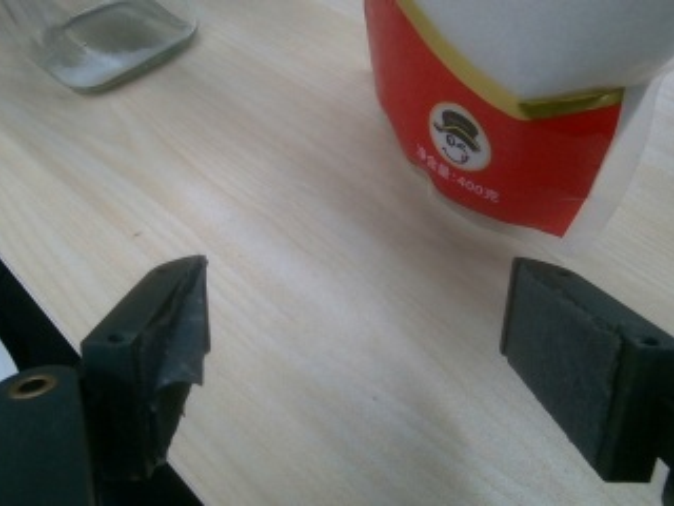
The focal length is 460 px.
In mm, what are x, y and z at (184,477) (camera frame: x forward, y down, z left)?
(122, 61, 42)

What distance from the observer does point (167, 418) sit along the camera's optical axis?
71mm

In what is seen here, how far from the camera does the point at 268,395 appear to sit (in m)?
0.135

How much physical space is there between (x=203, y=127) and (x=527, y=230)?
13.5 centimetres

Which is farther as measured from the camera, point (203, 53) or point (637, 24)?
point (203, 53)

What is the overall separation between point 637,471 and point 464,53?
0.304 ft

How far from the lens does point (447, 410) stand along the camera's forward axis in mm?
133

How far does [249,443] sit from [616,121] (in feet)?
0.405

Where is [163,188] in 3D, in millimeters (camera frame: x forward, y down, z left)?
(174, -25, 68)

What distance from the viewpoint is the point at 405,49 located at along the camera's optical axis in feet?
0.430

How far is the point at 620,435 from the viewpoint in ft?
0.223

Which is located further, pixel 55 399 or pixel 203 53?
pixel 203 53

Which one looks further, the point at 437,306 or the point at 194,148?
the point at 194,148

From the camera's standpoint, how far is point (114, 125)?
0.191 m

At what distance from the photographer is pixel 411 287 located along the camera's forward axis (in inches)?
6.06

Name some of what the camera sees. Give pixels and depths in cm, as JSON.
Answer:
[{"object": "pouch", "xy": [500, 117], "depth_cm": 11.5}]

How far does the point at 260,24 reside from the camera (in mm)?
230

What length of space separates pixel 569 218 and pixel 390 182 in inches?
2.54
